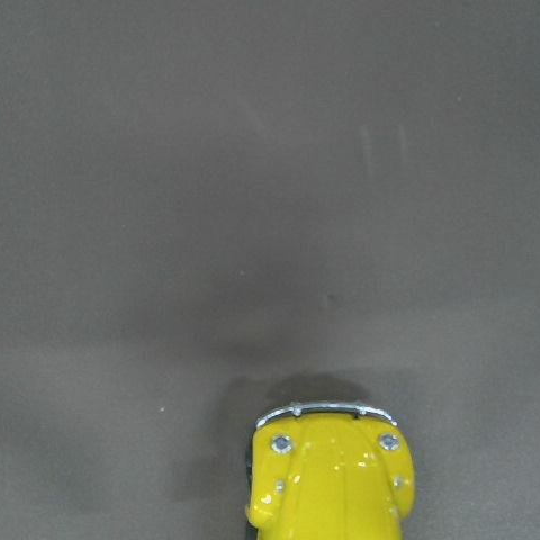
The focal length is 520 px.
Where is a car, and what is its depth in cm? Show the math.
Location: (330, 469)
Opposite edges: (248, 470), (413, 470)
Size in the image = 413 - 248 = 165 px
True size ≈ 4.7 cm
Distance from the camera = focal length × true size / size in the image = 520 × 4.7 / 165 = 14.8 cm
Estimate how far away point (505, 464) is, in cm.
17.8
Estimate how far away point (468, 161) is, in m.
0.168
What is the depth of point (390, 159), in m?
0.165
